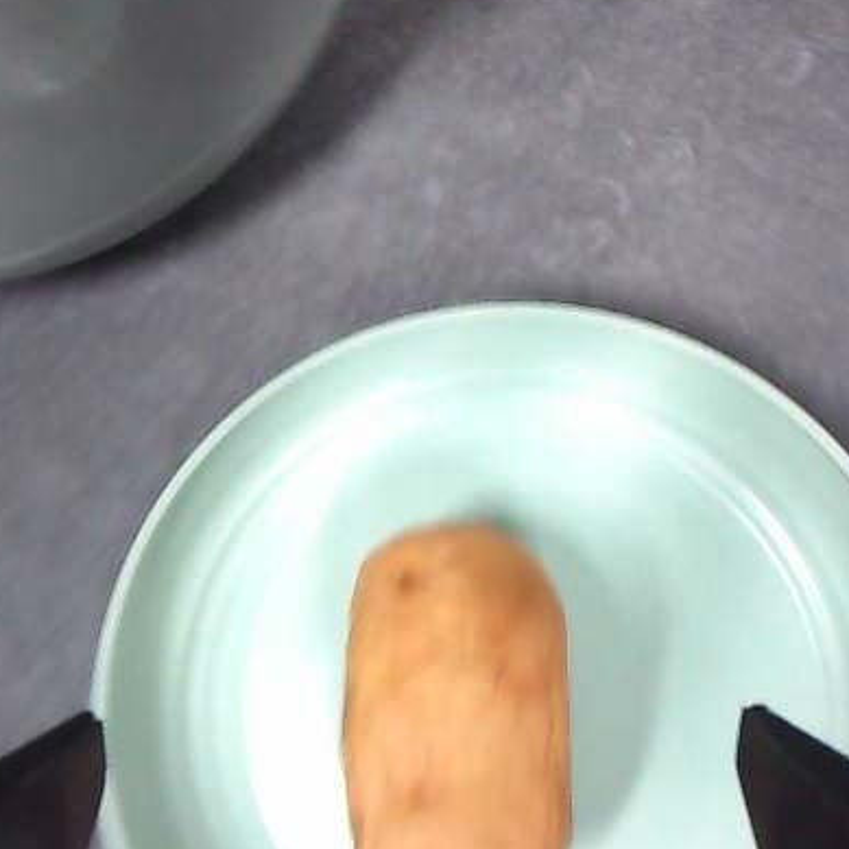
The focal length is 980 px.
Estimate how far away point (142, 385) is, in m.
0.28
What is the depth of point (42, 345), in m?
0.29
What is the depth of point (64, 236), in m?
0.25
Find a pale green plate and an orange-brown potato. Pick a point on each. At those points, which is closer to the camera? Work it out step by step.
Pale green plate: pixel (732, 568), depth ≈ 24.8 cm
Orange-brown potato: pixel (455, 662), depth ≈ 20.5 cm
Depths: 20.5 < 24.8
Closer: orange-brown potato
